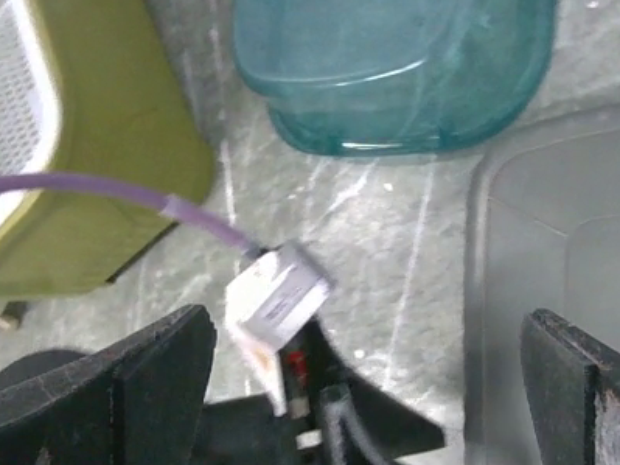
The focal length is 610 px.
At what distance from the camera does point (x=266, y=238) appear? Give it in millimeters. Point (x=266, y=238) sits about 538 mm away.
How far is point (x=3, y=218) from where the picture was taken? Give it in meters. Point (x=3, y=218) sits about 0.452 m away.
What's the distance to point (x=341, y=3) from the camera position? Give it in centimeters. I'd estimate 51.4 cm.
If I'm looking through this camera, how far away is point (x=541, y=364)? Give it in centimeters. Somewhere near 12.6 cm.
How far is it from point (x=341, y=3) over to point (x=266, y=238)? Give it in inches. approx 8.2 in
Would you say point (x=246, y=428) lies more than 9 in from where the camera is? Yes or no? yes
